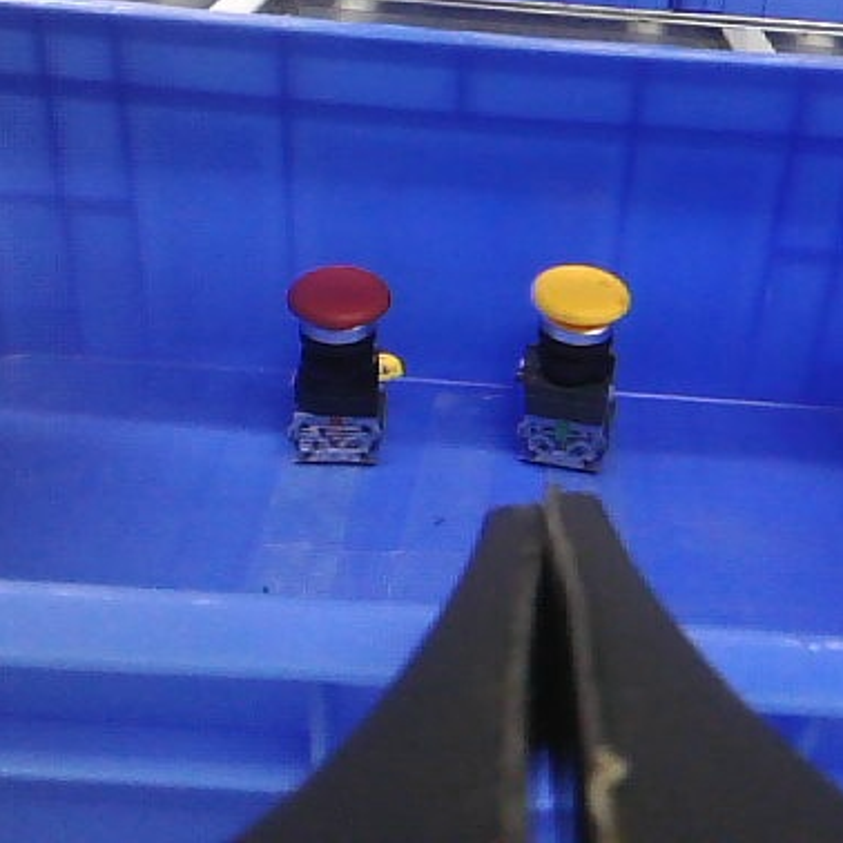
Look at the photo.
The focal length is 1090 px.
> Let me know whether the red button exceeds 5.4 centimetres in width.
no
